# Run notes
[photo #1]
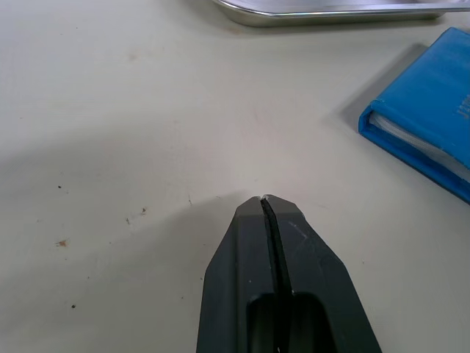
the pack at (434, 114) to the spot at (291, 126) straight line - 3.0 inches
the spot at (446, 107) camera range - 6.2 inches
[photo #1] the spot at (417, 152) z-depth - 6.0 inches
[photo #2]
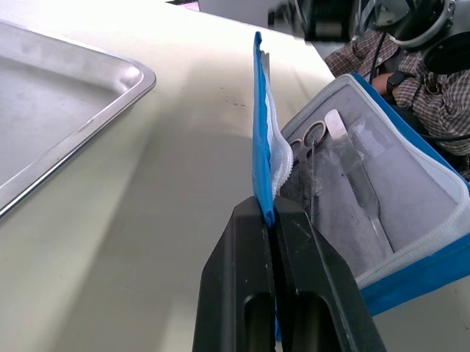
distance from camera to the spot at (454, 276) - 3.7 inches
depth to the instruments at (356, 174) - 6.1 inches
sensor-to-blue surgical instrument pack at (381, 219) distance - 5.0 inches
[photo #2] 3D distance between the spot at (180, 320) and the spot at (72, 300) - 1.8 inches
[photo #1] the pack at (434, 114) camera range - 6.0 inches
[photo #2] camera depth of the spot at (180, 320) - 4.7 inches
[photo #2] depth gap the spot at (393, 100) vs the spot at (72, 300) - 29.0 inches
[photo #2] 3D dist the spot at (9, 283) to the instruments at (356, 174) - 6.6 inches
